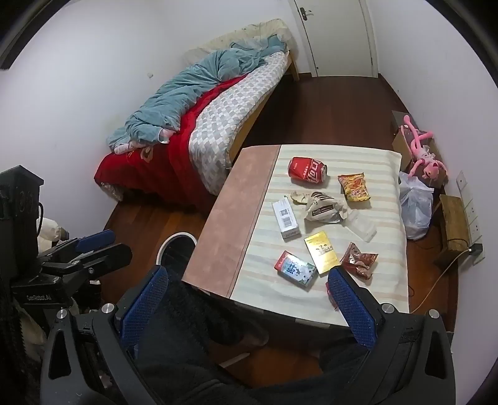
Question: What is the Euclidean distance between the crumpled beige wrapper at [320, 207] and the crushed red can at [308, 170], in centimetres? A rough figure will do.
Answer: 13cm

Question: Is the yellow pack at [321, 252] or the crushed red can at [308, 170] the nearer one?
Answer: the yellow pack

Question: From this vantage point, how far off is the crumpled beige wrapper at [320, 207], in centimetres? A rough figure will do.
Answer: 44cm

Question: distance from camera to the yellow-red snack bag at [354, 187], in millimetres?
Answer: 461mm

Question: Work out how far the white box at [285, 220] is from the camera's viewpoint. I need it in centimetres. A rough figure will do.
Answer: 47cm

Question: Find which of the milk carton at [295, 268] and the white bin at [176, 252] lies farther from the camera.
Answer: the white bin

